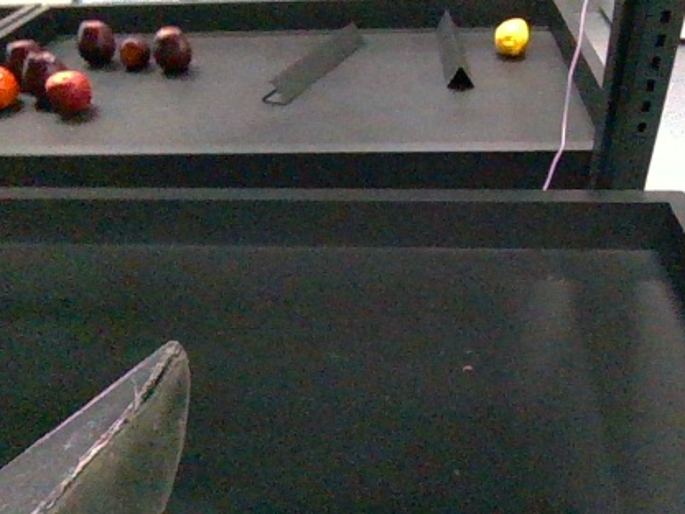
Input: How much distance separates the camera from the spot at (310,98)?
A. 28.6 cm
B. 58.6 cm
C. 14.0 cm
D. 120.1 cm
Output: D. 120.1 cm
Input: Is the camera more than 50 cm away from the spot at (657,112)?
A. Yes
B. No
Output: A. Yes
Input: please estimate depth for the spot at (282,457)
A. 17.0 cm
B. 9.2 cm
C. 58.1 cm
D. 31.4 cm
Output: C. 58.1 cm
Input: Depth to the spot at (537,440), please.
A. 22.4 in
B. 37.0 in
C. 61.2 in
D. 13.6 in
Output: A. 22.4 in
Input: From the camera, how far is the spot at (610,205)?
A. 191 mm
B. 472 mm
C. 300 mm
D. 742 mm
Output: D. 742 mm
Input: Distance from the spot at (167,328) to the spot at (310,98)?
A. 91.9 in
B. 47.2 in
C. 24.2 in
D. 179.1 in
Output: C. 24.2 in
